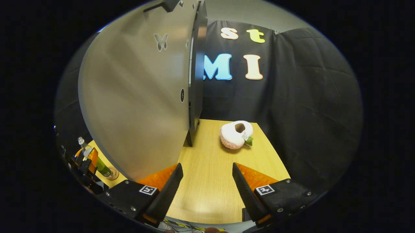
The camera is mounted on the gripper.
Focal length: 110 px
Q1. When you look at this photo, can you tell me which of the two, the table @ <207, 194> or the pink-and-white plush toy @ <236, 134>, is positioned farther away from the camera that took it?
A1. the pink-and-white plush toy

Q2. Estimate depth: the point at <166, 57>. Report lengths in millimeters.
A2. 146 mm

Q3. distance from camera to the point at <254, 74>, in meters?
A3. 0.784 m

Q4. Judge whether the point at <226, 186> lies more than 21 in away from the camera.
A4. no

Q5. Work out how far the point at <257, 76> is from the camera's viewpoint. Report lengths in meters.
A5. 0.784 m

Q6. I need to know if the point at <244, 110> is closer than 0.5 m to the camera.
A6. no

